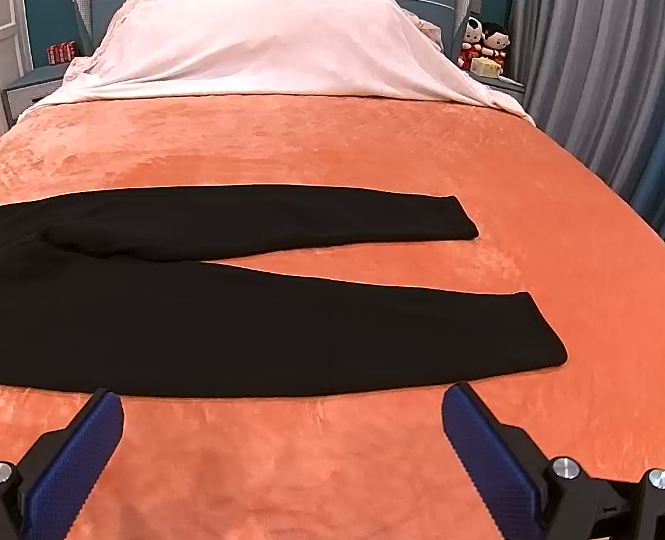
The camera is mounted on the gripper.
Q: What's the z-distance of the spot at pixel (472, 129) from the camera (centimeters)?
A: About 101.6cm.
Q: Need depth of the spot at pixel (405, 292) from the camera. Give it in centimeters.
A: About 47.6cm.
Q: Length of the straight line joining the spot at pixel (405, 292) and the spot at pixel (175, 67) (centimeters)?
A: About 99.2cm.
